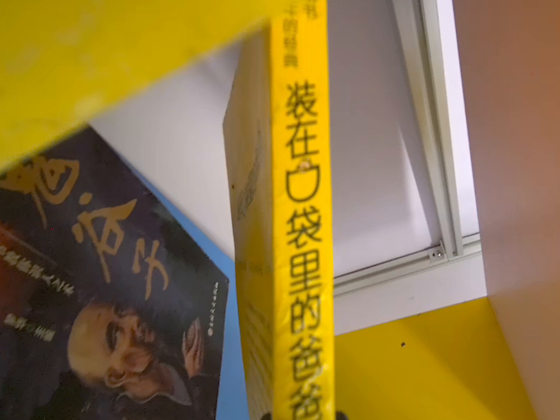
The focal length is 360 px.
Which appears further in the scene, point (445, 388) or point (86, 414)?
point (445, 388)

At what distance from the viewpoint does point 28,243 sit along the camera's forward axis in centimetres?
17.8

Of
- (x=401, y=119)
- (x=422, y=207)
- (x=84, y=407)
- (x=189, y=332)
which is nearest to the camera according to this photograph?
(x=84, y=407)

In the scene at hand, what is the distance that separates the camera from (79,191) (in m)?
0.21

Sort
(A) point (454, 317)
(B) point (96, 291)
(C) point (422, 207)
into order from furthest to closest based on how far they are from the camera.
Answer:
(C) point (422, 207) > (A) point (454, 317) > (B) point (96, 291)

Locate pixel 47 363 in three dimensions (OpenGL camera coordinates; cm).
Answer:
(-10.3, -6.5, -16.8)

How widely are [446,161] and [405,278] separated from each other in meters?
0.34

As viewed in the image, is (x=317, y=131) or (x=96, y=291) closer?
(x=317, y=131)

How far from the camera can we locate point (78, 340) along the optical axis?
184 millimetres

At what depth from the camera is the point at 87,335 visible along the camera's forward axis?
189 millimetres

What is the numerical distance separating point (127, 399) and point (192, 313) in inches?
2.93

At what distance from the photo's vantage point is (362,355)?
0.50m

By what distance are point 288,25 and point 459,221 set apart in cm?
54.8

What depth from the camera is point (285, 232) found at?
0.07 m

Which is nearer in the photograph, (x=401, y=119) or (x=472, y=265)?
(x=401, y=119)

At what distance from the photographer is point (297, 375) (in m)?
0.07

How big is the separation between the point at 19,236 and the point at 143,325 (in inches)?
3.18

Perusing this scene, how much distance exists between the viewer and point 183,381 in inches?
9.32

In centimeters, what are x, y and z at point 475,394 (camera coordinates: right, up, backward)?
(23.4, -20.7, -40.6)

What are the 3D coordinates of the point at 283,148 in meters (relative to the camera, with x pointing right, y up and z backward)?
(0.001, 0.010, -0.067)

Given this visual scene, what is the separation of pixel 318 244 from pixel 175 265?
0.21m

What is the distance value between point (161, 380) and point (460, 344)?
38.3 cm

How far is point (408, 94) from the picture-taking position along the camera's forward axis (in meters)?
0.36
